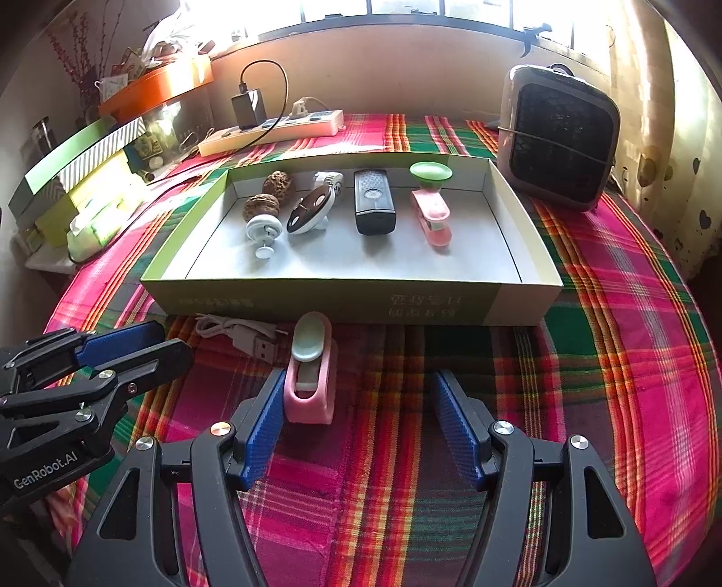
1. Is the distance from the camera to the box at 343,300 smaller than the distance from the camera to the pink clip at 312,389? Yes or no?
no
2. How far away from the viewer does the spot at 408,161 sit, in inches?
8.1 in
3. Which has the lower depth value, the spot at 570,421 or the small heater at 560,149?
the spot at 570,421
4. i need the depth for the spot at 173,132
In inches, please.
15.6 in
5. i need the depth for the spot at 326,78
In inches, please.
16.8 in
6. Could you work out the distance between the box at 343,300 and the small heater at 560,149, in inches?
8.9 in
7. Is the spot at 359,537 more in the foreground than the spot at 391,128? Yes or no?
yes
8. Give me the range from the camera to the spot at 337,71. In inches, please.
16.3 in
